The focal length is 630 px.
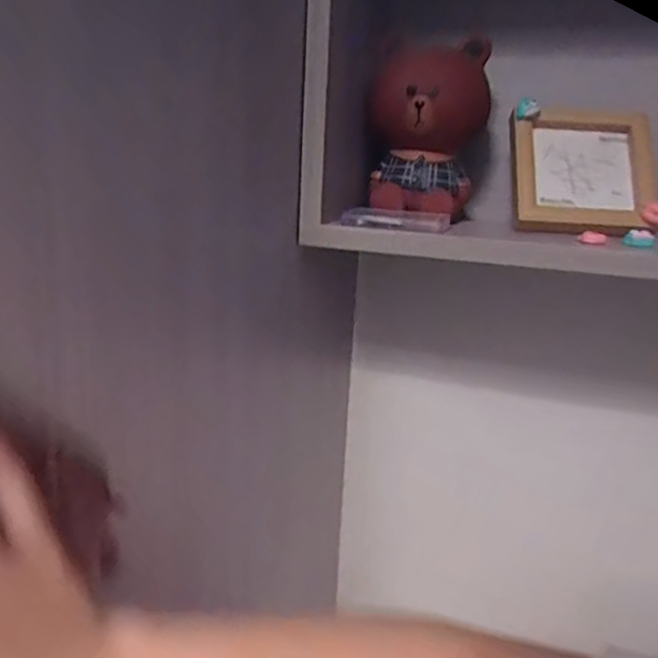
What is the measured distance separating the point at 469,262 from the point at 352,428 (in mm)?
330

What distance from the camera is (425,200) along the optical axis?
1.938 feet

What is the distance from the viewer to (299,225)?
0.516 metres

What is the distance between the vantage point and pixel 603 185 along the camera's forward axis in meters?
0.547

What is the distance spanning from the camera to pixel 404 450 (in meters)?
0.758

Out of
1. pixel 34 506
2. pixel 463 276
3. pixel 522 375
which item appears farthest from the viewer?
pixel 522 375

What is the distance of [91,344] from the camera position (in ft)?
0.946

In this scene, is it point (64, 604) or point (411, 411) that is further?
point (411, 411)

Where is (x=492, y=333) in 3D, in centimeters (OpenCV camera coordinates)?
(16.0, 0.5, 61.9)

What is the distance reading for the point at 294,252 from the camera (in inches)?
20.47

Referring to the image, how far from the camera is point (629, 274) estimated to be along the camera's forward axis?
44.7 cm

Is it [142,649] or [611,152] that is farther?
[611,152]

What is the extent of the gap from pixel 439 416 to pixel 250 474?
312 millimetres

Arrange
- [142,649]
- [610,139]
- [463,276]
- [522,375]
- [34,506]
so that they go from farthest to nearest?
1. [522,375]
2. [610,139]
3. [463,276]
4. [142,649]
5. [34,506]

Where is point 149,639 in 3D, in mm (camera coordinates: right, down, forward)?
(-78, 135, 276)

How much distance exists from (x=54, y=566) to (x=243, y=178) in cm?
27.2

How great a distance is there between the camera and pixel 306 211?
0.515 m

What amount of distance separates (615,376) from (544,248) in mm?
220

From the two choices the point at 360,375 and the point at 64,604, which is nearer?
the point at 64,604

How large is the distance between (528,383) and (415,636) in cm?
39.4

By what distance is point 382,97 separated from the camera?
0.568 meters

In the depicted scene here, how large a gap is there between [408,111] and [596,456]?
1.395ft

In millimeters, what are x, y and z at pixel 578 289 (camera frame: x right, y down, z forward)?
(192, -30, 487)
